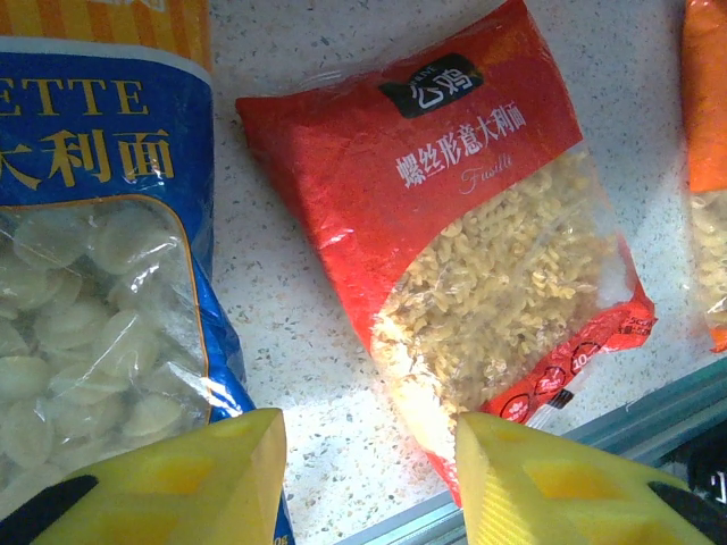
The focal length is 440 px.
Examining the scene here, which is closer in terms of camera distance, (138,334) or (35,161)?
(35,161)

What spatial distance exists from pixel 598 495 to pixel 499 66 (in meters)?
0.20

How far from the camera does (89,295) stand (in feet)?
0.49

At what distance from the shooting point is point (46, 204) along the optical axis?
127 mm

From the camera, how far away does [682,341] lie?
0.34 m

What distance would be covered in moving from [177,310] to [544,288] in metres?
0.18

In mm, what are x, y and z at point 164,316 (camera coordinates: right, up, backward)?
(-67, -15, -149)

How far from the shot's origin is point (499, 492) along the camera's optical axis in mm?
63

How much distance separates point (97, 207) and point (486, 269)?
164 millimetres

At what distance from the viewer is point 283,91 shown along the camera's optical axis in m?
0.21

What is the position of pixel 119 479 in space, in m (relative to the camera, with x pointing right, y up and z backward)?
(-0.035, -0.030, -0.063)

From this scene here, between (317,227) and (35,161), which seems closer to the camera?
(35,161)

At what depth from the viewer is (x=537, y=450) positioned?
7.1 cm

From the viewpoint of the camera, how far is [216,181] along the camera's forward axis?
0.656 feet

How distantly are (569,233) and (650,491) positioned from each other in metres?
0.21

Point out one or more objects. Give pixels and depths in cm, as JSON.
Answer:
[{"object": "blue bag", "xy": [97, 284], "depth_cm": 14.7}]

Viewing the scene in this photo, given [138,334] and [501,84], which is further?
[501,84]

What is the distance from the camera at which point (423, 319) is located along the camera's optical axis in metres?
0.20
